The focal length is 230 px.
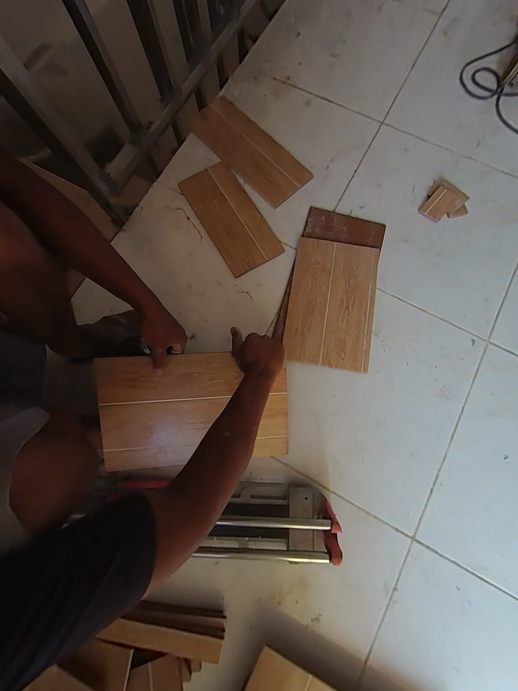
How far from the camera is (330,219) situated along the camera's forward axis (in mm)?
642

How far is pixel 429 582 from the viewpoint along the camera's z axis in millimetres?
505

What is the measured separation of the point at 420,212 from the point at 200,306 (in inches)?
26.49

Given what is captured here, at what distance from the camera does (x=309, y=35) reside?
754 millimetres

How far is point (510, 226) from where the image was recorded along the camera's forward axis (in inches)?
25.64

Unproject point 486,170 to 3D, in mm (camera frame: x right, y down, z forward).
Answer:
(683, -524, 691)

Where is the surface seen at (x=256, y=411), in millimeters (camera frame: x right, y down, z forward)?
(-4, 105, 369)

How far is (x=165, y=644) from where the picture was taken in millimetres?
438

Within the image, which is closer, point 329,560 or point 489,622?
point 329,560

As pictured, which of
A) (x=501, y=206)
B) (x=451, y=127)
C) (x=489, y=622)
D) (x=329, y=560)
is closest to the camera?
(x=329, y=560)

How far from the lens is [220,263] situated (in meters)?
0.622

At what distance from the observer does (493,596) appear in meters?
0.495

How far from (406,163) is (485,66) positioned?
504mm

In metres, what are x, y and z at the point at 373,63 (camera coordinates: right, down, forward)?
(0.400, -0.982, 0.802)

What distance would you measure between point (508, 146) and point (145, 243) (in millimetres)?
1144

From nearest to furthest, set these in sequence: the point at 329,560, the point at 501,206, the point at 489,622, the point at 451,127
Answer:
the point at 329,560, the point at 489,622, the point at 501,206, the point at 451,127

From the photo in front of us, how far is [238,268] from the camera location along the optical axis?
61.6cm

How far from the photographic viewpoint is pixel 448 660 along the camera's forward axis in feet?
1.552

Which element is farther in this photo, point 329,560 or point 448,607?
point 448,607

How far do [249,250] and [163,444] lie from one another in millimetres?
515

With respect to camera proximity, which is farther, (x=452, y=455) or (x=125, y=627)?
(x=452, y=455)

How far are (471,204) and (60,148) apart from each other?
3.324 ft

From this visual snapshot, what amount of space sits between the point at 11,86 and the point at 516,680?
1412mm
